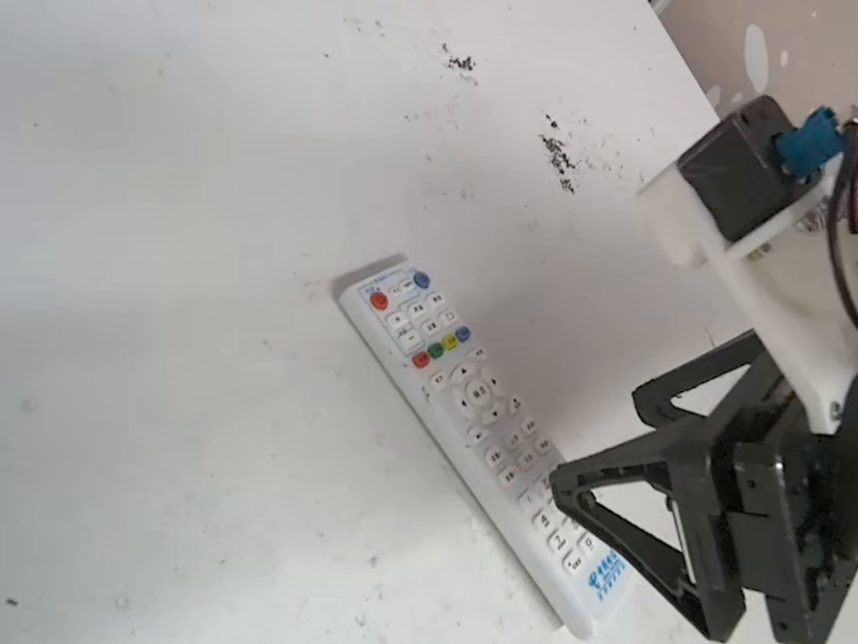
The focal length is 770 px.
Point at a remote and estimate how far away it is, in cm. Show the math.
Position in the image: (404, 315)
Opposite edges: (375, 273), (612, 609)
Size in the image = √((612 - 375)² + (609 - 273)²) = 411 px
Physical size ≈ 18.4 cm
Distance = focal length × physical size / size in the image = 770 × 18.4 / 411 = 34.5 cm
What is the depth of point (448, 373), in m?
0.37
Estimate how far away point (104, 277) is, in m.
0.30
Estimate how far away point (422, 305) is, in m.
0.39
